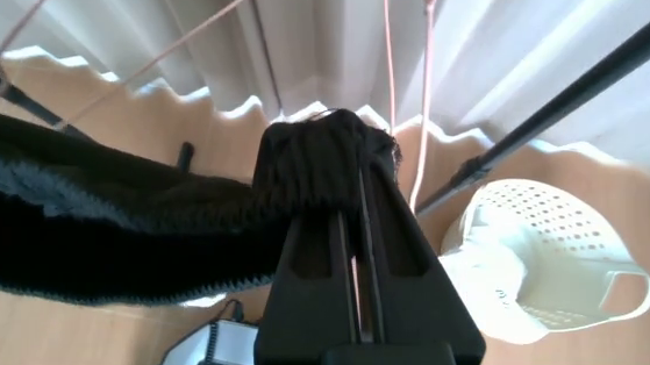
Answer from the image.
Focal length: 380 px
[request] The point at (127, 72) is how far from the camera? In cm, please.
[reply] About 128.1 centimeters.
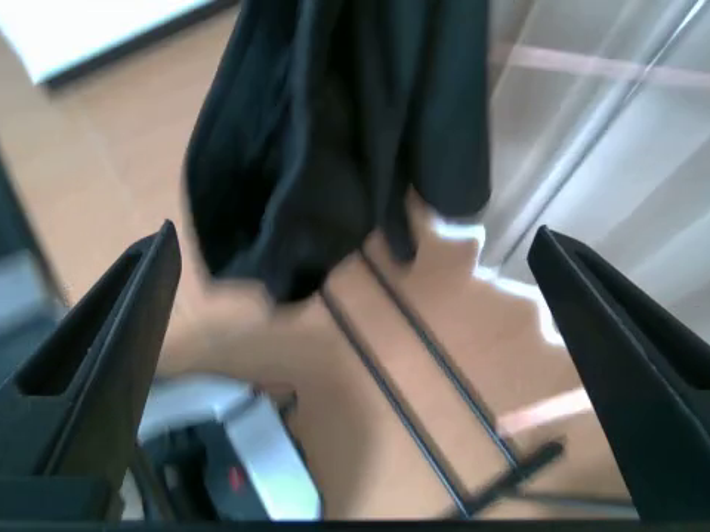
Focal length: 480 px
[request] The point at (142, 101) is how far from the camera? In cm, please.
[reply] About 160.3 centimeters.
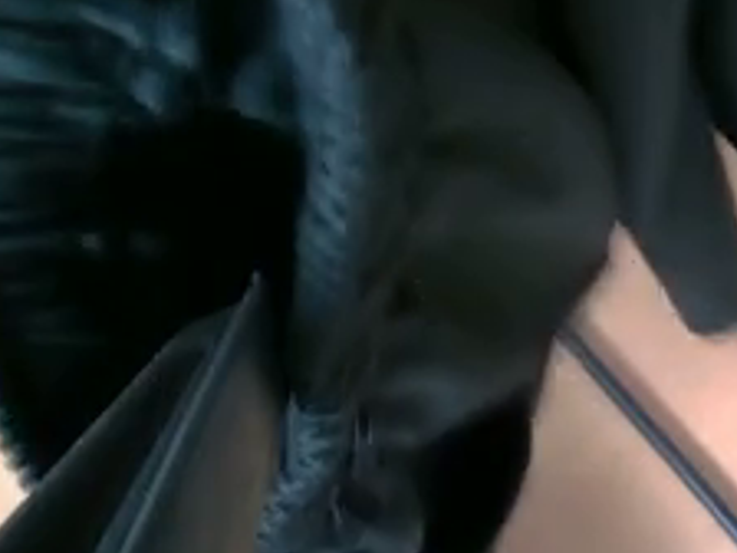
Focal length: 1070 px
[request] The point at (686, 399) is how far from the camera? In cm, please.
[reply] About 113.5 centimeters.
